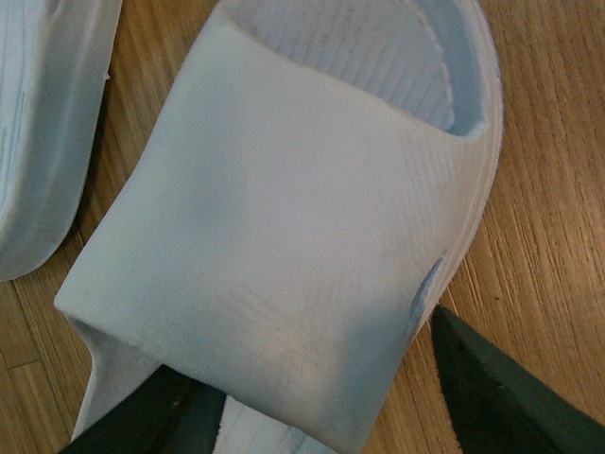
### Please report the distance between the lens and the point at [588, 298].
Its depth is about 13 cm.

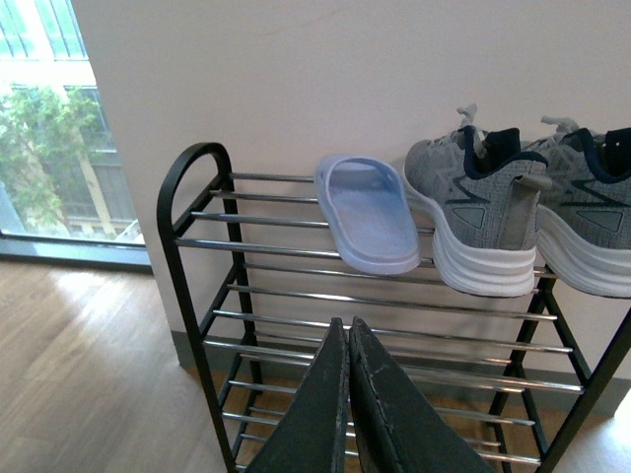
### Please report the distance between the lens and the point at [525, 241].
Its depth is about 30 cm.

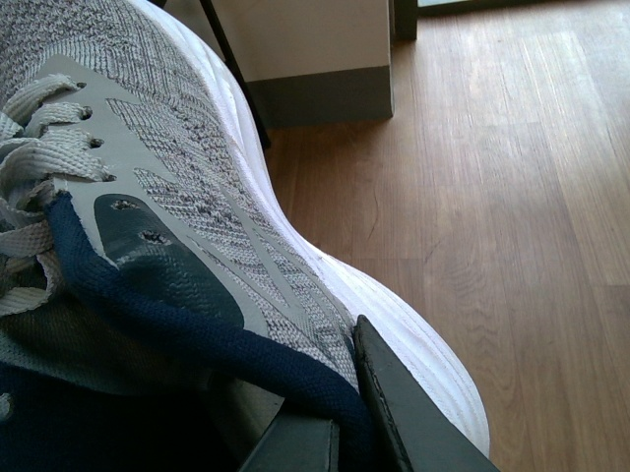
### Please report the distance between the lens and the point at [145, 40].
Its depth is about 14 cm.

